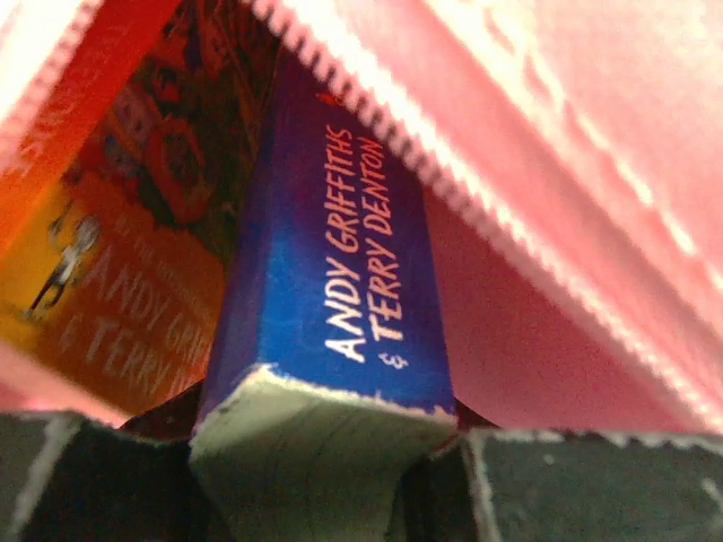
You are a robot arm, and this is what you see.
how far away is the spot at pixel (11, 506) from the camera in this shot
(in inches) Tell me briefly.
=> Approximately 1.2 in.
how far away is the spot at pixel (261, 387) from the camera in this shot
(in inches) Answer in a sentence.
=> I'd estimate 2.1 in.
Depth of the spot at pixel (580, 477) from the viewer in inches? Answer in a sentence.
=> I'd estimate 1.3 in.
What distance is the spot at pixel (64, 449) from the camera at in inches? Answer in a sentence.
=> I'd estimate 1.3 in.
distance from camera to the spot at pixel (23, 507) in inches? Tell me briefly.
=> Somewhere near 1.2 in.
